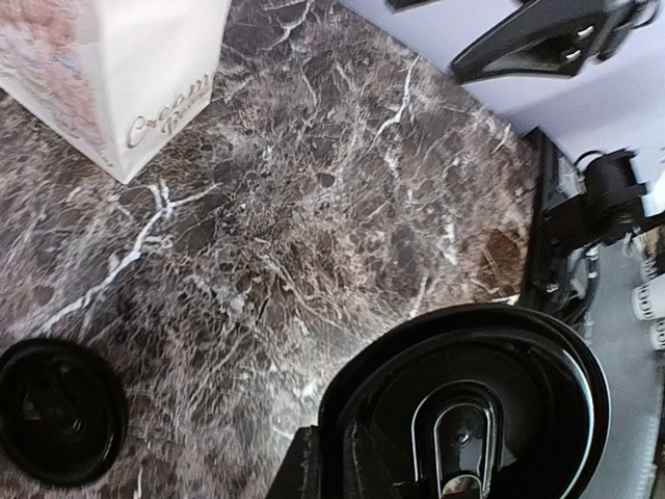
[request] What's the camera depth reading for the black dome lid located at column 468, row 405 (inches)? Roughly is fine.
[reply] 4 inches
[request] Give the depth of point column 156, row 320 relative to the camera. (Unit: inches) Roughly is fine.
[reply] 9 inches
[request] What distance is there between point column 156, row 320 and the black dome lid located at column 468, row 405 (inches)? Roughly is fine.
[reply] 8 inches
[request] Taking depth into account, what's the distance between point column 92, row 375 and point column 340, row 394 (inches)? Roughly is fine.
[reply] 6 inches
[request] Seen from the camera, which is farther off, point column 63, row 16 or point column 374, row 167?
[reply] point column 374, row 167
